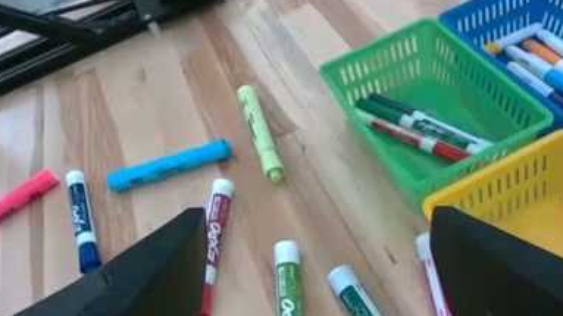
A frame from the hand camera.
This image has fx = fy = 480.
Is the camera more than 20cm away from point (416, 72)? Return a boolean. True
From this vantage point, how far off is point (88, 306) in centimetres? The depth is 6.3cm.
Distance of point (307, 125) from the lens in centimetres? Approximately 44.7cm.
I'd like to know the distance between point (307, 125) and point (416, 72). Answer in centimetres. Somewhere around 11.1cm.
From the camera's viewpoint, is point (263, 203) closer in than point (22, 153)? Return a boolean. True
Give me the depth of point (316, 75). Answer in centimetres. 48.8cm.
